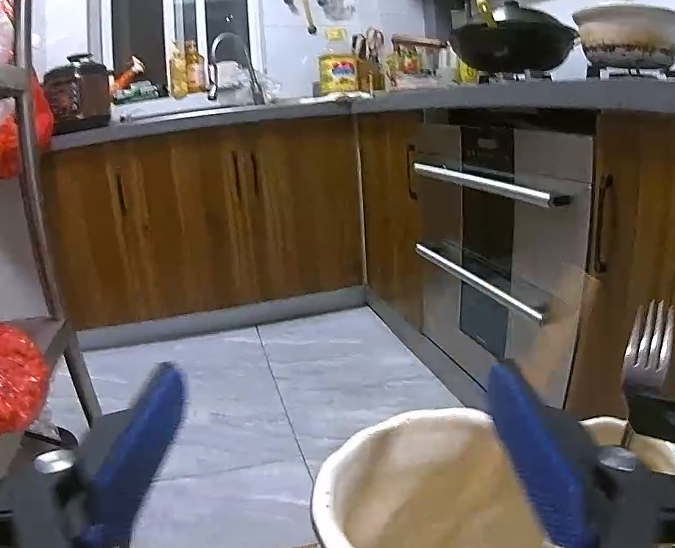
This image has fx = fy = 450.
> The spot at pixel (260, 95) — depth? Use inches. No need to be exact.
Estimated at 71 in.
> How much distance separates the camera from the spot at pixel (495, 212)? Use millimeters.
It's about 872 mm away.
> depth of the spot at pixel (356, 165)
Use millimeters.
Estimated at 1585 mm.
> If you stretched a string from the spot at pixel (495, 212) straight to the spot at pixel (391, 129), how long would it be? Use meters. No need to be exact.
About 0.52 m, straight-line.
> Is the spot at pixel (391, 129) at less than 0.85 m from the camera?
Nope
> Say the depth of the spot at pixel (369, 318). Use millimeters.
Approximately 1684 mm.
